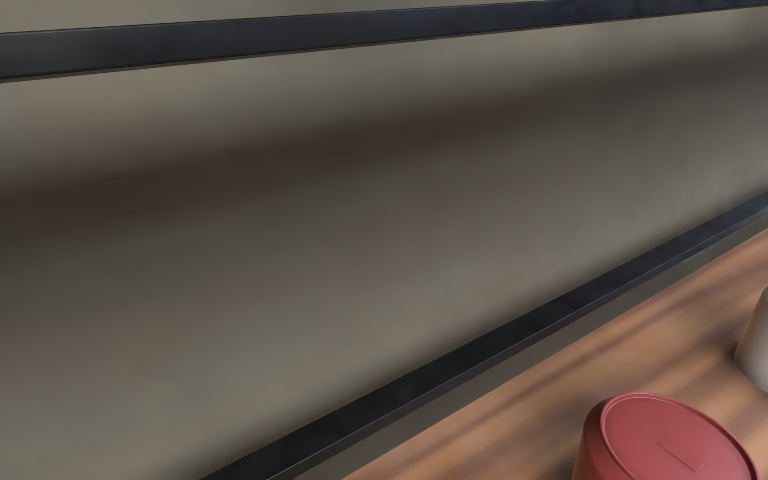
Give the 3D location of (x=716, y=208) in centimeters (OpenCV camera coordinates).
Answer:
(111.0, -10.5, 117.0)

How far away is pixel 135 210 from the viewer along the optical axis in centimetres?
41.1

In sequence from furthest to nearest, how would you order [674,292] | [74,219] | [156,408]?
[674,292], [156,408], [74,219]

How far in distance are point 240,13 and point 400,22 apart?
0.195 metres

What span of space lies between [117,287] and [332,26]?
39.5 centimetres

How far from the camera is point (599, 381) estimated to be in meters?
0.473

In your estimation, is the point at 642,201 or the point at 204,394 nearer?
the point at 204,394

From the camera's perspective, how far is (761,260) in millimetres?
669

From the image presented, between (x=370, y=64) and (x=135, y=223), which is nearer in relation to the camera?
(x=135, y=223)

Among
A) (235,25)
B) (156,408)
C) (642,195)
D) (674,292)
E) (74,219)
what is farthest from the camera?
(642,195)

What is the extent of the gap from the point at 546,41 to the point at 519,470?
64.3cm

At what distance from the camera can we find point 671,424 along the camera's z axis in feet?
0.914

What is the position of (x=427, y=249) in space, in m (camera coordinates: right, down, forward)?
(0.080, 0.017, 0.642)

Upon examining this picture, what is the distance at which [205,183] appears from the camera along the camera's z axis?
1.426 feet

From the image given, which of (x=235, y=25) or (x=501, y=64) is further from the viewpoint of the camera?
(x=501, y=64)

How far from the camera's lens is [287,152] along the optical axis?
0.467m

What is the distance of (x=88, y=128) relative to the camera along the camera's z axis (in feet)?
1.200

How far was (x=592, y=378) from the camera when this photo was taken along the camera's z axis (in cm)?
47.8

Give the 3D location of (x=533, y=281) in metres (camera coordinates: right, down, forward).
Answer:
(0.355, 0.099, 0.833)

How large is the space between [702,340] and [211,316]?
2.344 feet

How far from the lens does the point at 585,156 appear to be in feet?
2.483

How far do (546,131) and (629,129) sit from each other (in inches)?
10.80

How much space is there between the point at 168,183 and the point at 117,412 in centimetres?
33.4
